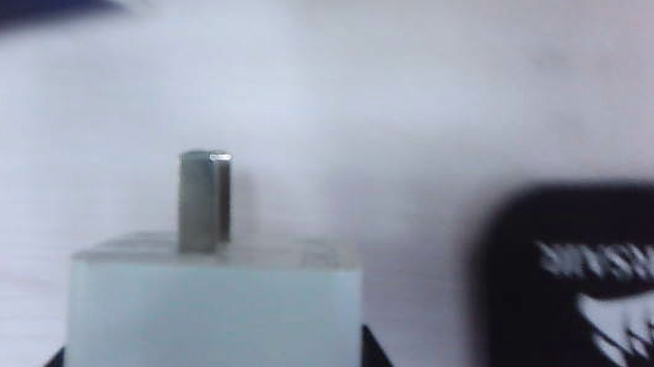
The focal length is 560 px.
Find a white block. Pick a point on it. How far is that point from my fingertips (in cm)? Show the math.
Where the fingertips would meet: pixel (221, 340), depth ≈ 9.6 cm
White block: pixel (243, 333), depth ≈ 8.4 cm
Forward = object depth - fingertip depth = 8.4 - 9.6 = -1.2 cm
Right of the fingertips ≈ 0.4 cm
Down from the fingertips ≈ -0.6 cm
Straight-line distance = sqrt(forward^2 + right^2 + down^2) = sqrt((-1.2)^2 + 0.4^2 + (-0.6)^2) = 1.4 cm
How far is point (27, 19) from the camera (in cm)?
12.8
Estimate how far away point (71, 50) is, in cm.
13.5
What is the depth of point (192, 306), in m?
0.085
